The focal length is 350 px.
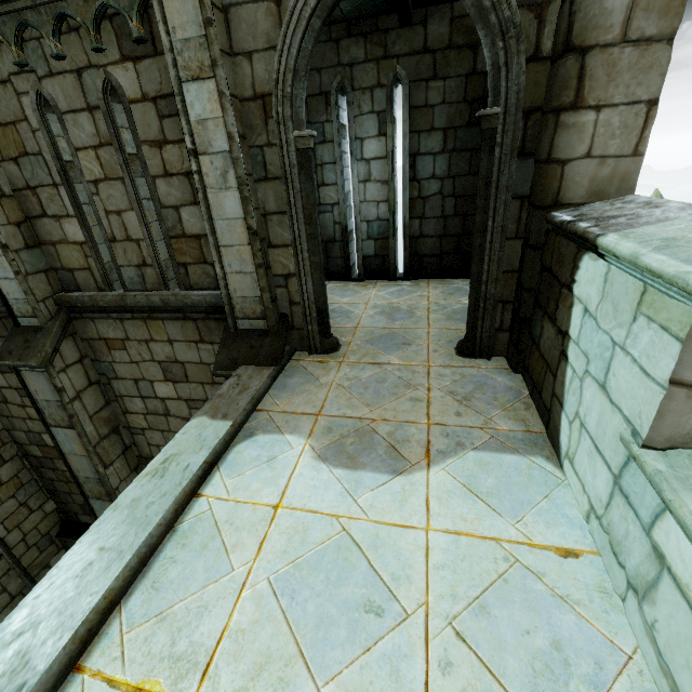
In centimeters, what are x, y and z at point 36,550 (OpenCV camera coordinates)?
(-725, 480, 810)

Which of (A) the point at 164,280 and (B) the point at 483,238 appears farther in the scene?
(A) the point at 164,280

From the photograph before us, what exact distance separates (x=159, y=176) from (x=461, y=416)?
14.6 feet

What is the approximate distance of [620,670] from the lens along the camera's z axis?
1590 millimetres

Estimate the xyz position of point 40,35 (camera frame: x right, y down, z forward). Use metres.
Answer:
(-3.35, -3.41, 3.80)

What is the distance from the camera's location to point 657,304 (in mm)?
1586

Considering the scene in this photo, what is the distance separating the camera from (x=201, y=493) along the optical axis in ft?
8.83

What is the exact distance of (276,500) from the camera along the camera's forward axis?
2.58 m

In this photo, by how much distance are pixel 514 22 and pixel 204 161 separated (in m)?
3.03

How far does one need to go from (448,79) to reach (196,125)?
4365 mm

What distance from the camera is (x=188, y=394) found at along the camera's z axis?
5781 millimetres

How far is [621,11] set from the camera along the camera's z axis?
241 centimetres

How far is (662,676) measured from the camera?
4.93 ft

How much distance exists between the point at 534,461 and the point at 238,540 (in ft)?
7.45

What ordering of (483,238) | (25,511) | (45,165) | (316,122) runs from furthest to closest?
(25,511), (316,122), (45,165), (483,238)

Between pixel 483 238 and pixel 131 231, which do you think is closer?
pixel 483 238

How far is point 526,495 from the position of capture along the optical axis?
96.2 inches

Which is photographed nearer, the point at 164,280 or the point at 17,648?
the point at 17,648

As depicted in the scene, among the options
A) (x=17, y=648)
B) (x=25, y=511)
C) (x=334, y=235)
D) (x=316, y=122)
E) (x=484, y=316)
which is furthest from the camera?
(x=25, y=511)

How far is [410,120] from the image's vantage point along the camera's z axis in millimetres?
5988

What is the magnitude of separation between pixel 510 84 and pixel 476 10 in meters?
0.65

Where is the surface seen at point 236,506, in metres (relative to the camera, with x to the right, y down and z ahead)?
(-0.81, 1.19, 2.56)

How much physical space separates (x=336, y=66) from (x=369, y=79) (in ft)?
1.95
